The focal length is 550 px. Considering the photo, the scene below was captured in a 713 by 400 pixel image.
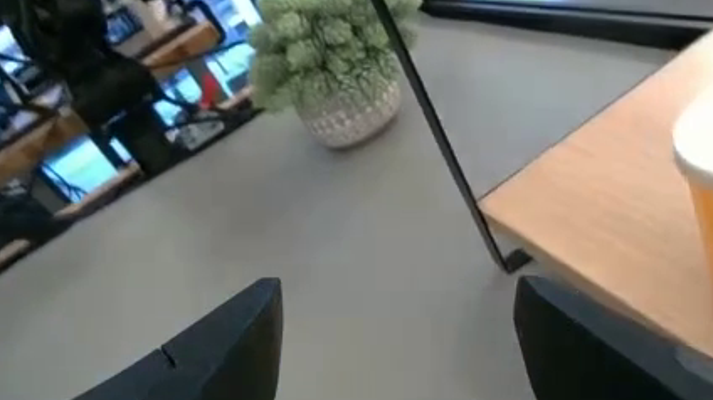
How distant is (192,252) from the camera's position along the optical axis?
1.571ft

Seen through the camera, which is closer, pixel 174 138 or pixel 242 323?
pixel 242 323

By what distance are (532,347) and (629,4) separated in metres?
2.538

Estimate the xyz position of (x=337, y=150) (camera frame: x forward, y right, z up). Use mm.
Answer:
(498, -18, 44)

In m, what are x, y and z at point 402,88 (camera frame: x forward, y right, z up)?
(0.518, 0.043, 0.105)

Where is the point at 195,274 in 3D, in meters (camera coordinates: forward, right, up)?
(0.446, -0.131, -0.061)

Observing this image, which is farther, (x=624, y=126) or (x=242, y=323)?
(x=624, y=126)

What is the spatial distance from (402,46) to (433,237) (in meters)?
0.145

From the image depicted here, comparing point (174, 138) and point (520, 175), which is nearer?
point (520, 175)

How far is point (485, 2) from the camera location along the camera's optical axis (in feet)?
1.862

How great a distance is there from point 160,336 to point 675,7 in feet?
7.443

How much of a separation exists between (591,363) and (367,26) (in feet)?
1.227

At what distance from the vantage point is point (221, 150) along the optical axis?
0.646 metres

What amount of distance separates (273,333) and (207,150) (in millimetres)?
603

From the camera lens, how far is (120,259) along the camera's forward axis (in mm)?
544

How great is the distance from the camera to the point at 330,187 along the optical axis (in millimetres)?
451

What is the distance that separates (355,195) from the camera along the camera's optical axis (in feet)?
1.385

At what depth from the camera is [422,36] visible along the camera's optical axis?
0.620 metres

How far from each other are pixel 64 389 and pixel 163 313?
3.53 inches

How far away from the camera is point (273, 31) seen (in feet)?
1.401

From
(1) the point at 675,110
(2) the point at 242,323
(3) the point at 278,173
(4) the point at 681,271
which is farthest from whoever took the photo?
(3) the point at 278,173

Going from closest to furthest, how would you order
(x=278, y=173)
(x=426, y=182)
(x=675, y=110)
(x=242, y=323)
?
1. (x=242, y=323)
2. (x=675, y=110)
3. (x=426, y=182)
4. (x=278, y=173)

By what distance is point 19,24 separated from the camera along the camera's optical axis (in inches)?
15.58
